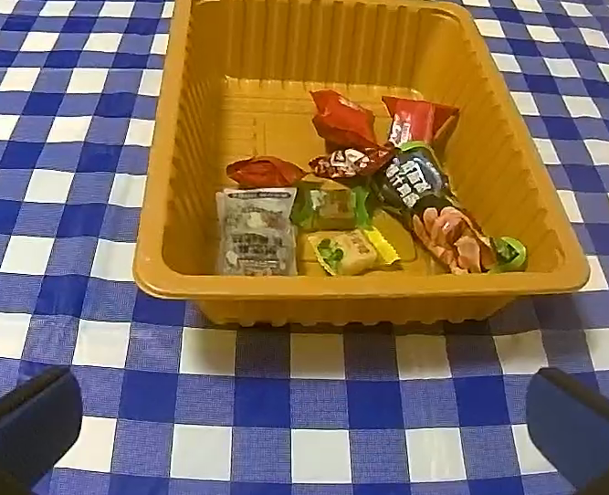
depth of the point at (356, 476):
30.0 cm
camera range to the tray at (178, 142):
35.0 cm
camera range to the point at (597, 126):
48.6 cm
